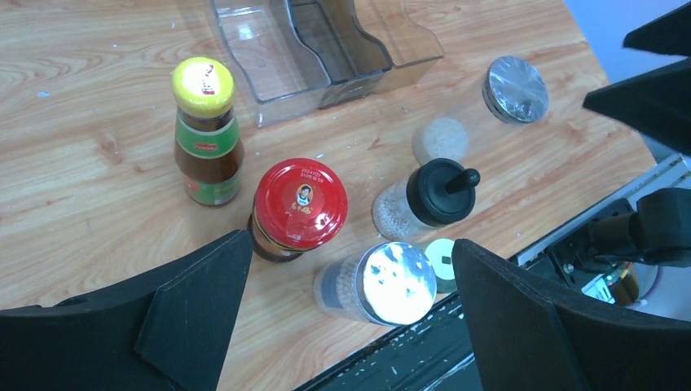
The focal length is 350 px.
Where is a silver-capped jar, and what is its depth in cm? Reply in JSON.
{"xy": [375, 288], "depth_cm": 23.4}
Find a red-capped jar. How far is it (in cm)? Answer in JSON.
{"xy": [301, 199], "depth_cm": 24.6}
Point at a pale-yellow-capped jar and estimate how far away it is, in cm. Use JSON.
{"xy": [209, 151], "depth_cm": 23.5}
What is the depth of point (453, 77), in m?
0.510
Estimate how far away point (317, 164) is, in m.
0.258
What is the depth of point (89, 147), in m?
0.333
